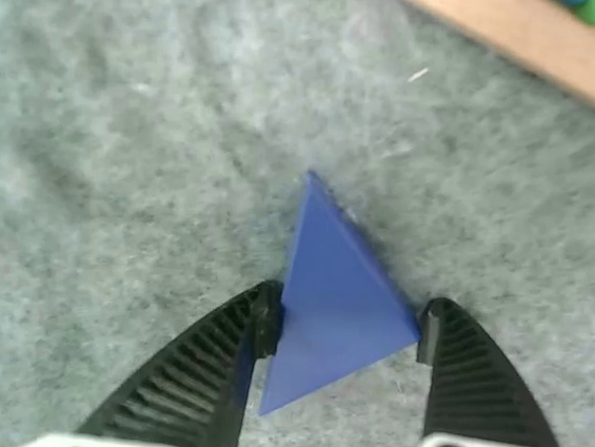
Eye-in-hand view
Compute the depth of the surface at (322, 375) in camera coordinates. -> 11.9 centimeters
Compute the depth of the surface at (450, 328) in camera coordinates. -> 10.5 centimeters
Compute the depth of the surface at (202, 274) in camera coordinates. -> 12.0 centimeters
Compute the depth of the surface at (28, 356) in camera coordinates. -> 13.6 centimeters
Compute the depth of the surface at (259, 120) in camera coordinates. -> 10.4 centimeters
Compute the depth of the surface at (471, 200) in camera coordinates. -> 10.5 centimeters
